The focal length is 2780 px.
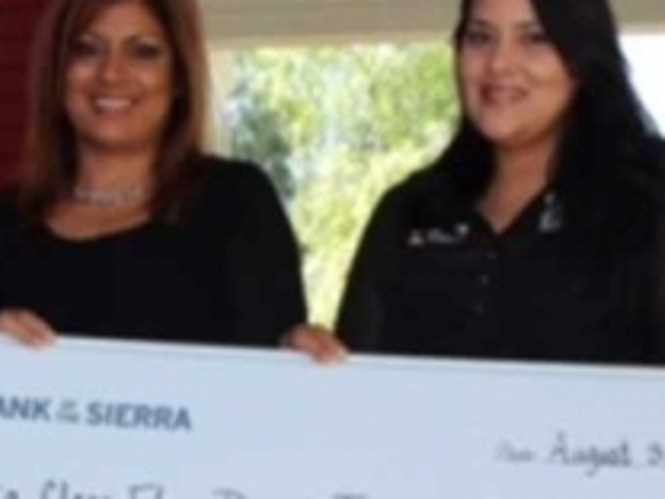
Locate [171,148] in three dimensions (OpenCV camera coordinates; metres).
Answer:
(-0.21, -0.13, 3.56)

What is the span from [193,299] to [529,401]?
46 cm

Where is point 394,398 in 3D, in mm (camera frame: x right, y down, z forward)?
(75, 179, 3346)

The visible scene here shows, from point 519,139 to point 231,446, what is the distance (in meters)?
0.52

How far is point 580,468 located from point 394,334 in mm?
278

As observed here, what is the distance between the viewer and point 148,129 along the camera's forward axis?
3.52 meters

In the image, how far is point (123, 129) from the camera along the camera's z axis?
11.5ft

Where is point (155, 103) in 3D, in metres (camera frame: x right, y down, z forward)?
(-0.22, -0.18, 3.53)

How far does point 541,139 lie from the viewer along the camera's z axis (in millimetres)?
3300

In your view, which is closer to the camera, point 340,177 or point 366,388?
point 366,388

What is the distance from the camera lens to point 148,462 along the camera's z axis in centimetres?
342

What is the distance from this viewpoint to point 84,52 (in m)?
3.53

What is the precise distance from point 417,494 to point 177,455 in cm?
30

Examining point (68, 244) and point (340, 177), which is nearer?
point (68, 244)

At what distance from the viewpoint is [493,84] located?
10.7 ft

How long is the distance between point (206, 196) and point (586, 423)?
0.57 m

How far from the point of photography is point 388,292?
11.1ft

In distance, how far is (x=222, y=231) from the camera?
3.49m

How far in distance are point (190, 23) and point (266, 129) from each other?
56.4 ft

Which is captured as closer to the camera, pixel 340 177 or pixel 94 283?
pixel 94 283

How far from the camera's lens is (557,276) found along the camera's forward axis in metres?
3.24
